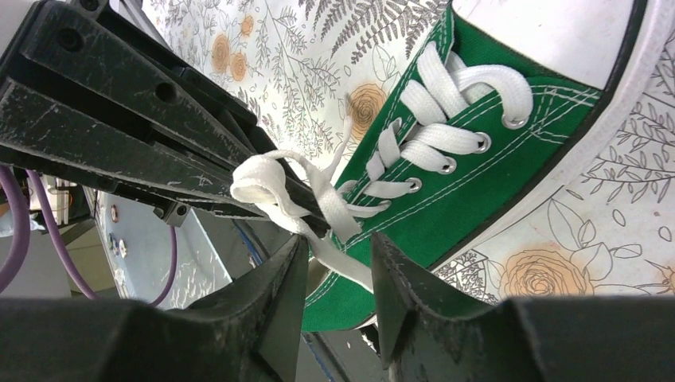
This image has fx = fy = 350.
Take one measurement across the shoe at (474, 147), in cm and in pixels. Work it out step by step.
Actual span ≈ 8.8 cm
Opposite edges: (410, 64), (526, 214)
Span in pixels = sqrt((526 - 410)^2 + (214 - 64)^2) = 190 px
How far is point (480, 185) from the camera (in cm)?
15.4
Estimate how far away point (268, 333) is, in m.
0.07
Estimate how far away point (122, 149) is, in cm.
12.9
